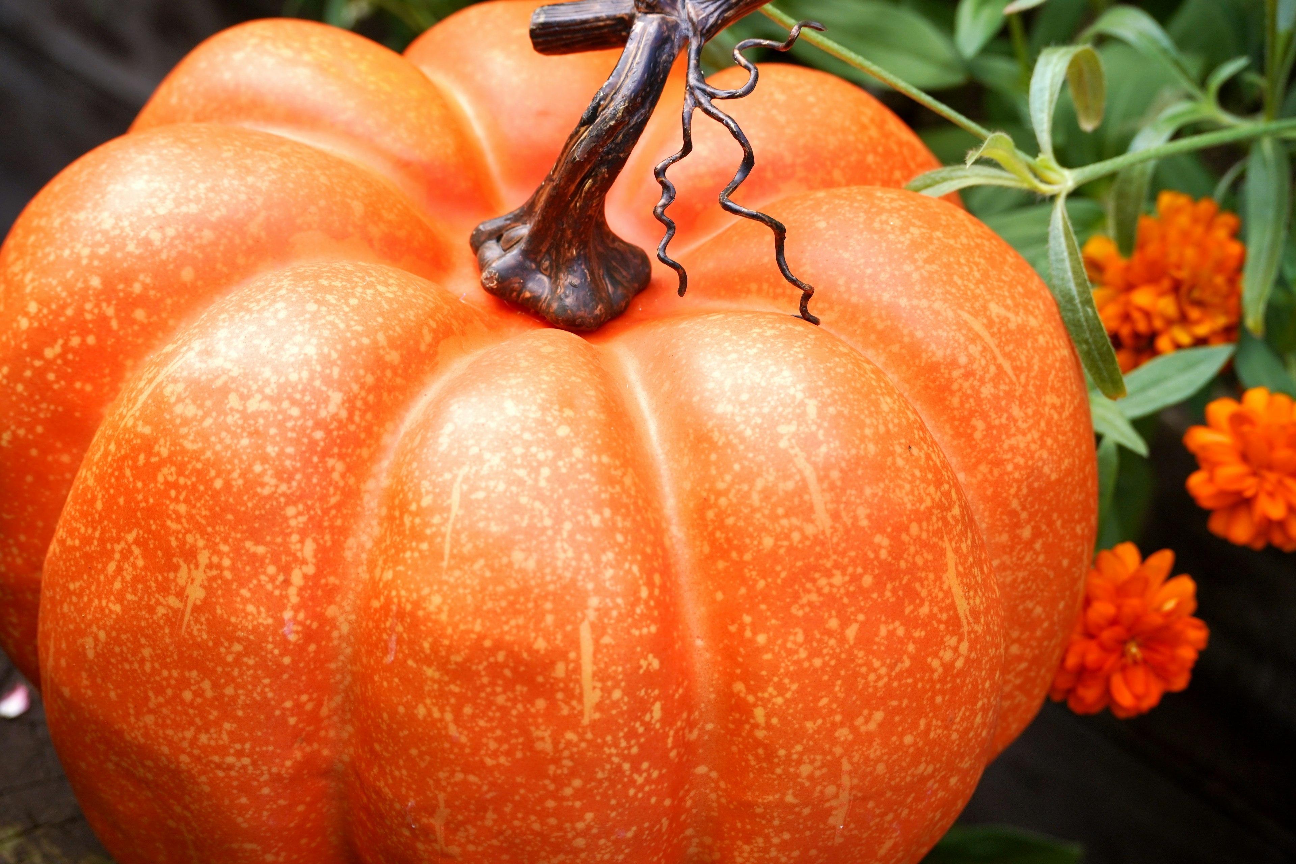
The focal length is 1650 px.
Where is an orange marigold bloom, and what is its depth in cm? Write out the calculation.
Position in the image: (1170, 280)
Edges: (1115, 346), (1227, 213)
Size in pixels = √((1227 - 1115)² + (346 - 213)²) = 174 px
True size ≈ 5.6 cm
Depth = focal length · true size / size in pixels = 1650 · 5.6 / 174 = 53.1 cm
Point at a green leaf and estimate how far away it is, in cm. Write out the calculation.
Position in the image: (1080, 304)
Edges: (1054, 204), (1118, 411)
Size in pixels = √((1118 - 1054)² + (411 - 204)²) = 217 px
True size ≈ 5.9 cm
Depth = focal length · true size / size in pixels = 1650 · 5.9 / 217 = 44.9 cm
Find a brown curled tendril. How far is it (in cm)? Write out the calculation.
Position in the image: (708, 106)
Edges: (695, 29), (804, 319)
Size in pixels = √((804 - 695)² + (319 - 29)²) = 310 px
True size ≈ 7.2 cm
Depth = focal length · true size / size in pixels = 1650 · 7.2 / 310 = 38.3 cm
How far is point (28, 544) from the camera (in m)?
0.417
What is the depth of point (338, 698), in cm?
38.6
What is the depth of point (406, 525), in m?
0.373
